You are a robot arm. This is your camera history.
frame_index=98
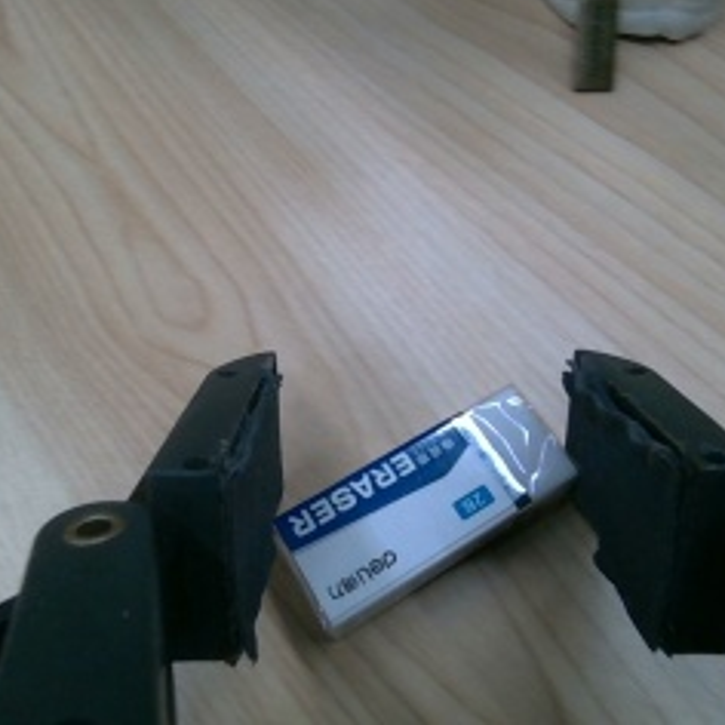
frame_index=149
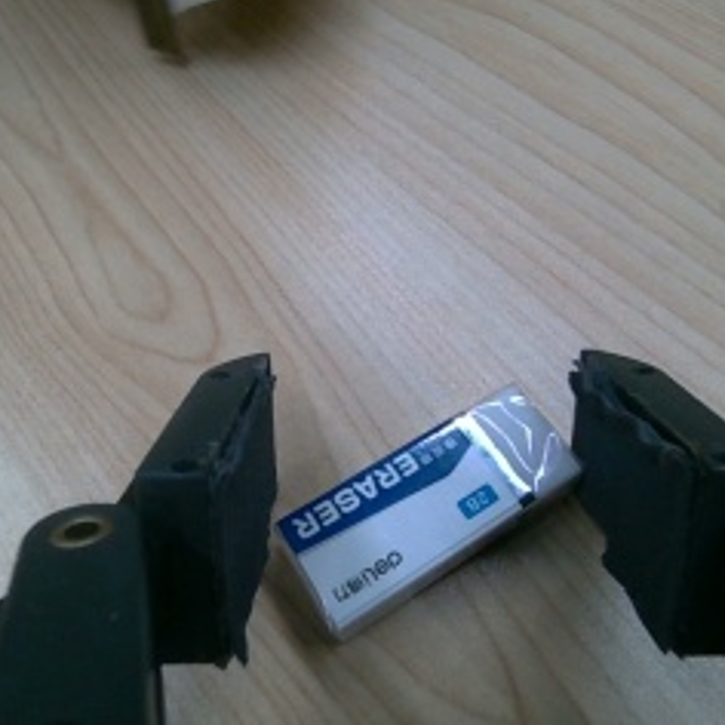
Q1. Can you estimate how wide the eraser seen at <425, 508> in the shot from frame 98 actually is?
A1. About 0.6 in

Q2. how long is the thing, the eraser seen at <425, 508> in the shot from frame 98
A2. About 1.5 in

